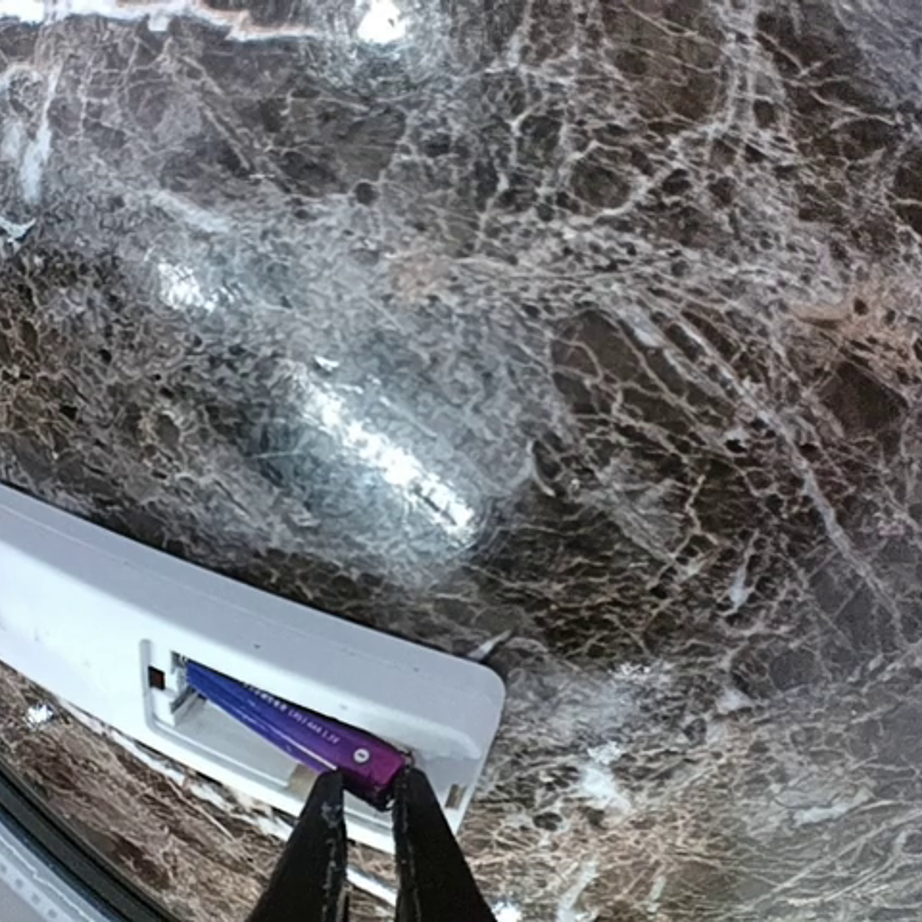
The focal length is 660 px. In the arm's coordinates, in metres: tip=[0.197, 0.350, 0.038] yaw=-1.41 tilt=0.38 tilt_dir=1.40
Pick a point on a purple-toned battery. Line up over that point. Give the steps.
Purple-toned battery: at (312, 738)
Where the gripper would land: (419, 703)
Offset right in the image ~ -0.011 m
Offset up in the image ~ 0.007 m, after correcting for the viewing angle (in raw pixels, the point is below the landing spot)
Image right, in the arm's axes = (cos(yaw), sin(yaw)) = (cos(-1.41), sin(-1.41)) = (0.160, -0.987)
Image up, in the arm's axes = (-sin(yaw), cos(yaw)) = (0.987, 0.160)
Move = offset right * image right + offset up * image up = -0.011 * (0.160, -0.987) + 0.007 * (0.987, 0.160) = (0.005, 0.012) m
New position = tip + move = (0.197, 0.350) + (0.005, 0.012) = (0.202, 0.362) m
Length of the move = sqrt(0.005**2 + 0.012**2) = 0.013 m
Lined up before the move (within 0.02 m)? 0.013 < 0.02, so yes
